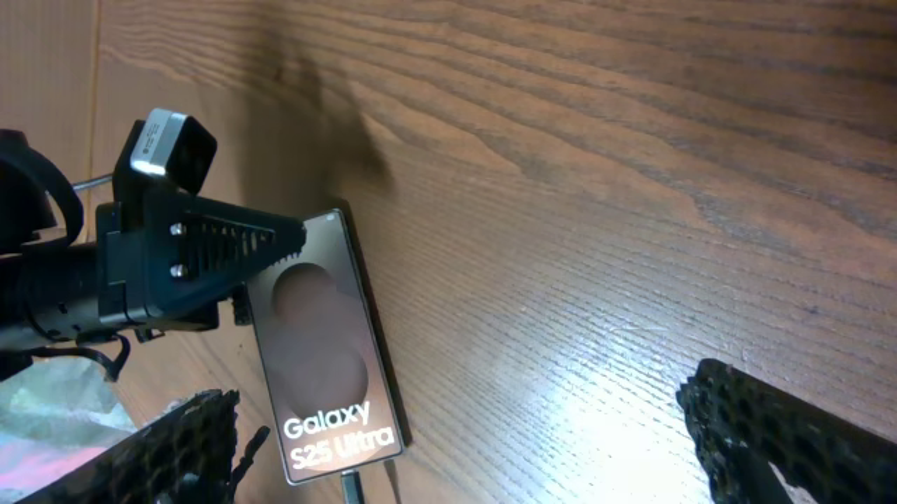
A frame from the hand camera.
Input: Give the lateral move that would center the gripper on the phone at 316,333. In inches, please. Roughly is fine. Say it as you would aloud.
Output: left: three inches
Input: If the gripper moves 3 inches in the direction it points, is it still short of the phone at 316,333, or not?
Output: yes
